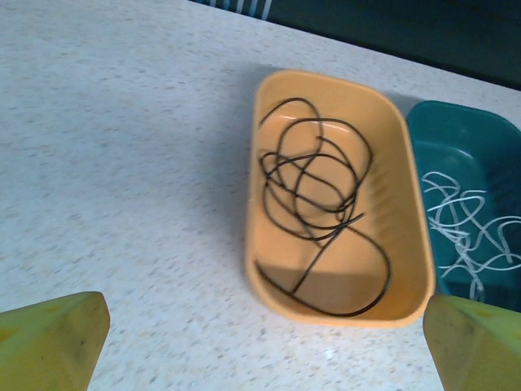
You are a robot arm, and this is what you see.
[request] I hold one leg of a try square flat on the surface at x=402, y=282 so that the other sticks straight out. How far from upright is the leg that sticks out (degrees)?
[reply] 84
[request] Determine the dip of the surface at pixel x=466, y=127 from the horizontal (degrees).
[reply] 82
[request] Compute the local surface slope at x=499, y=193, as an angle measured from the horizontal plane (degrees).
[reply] 82
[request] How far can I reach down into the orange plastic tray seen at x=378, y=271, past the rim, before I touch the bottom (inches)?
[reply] 2.5
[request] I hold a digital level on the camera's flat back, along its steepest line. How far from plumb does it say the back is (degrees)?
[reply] 62
